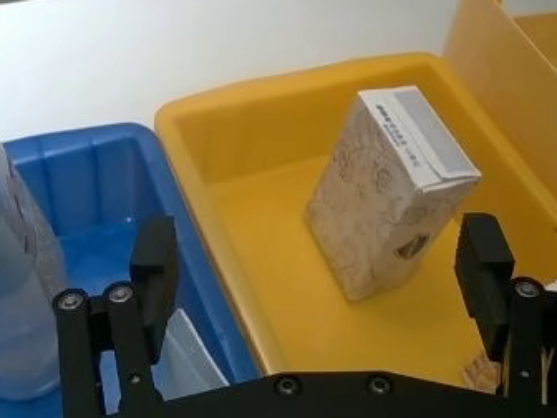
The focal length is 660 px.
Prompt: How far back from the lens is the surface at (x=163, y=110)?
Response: 32.0 centimetres.

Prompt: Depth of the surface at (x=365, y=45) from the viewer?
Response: 49.5 centimetres.

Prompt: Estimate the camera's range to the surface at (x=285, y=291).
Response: 35.3 centimetres.

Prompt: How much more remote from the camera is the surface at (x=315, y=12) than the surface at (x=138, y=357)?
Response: 35.9 centimetres.

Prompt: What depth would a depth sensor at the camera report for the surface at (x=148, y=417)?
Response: 12.2 centimetres.

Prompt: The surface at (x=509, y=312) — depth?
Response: 14.9 centimetres.

